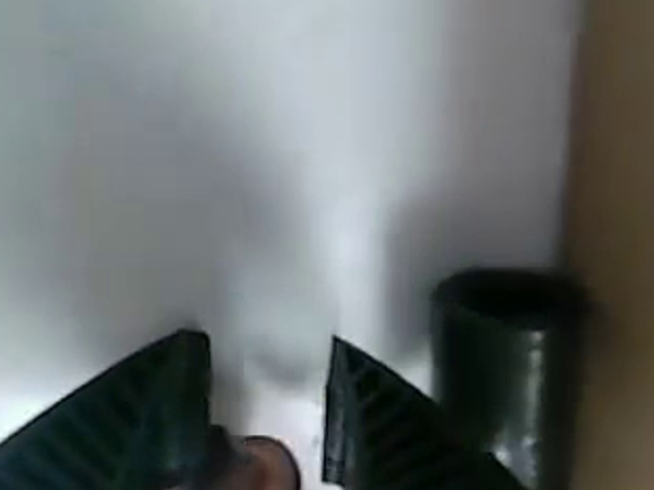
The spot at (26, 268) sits 132 mm from the camera.
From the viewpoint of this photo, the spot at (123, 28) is 123 mm away.
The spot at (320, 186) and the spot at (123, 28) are 37 mm apart.
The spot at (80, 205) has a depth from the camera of 131 mm.
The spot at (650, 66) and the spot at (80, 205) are 79 mm apart.
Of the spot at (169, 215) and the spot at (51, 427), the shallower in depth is the spot at (51, 427).
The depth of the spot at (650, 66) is 127 mm.
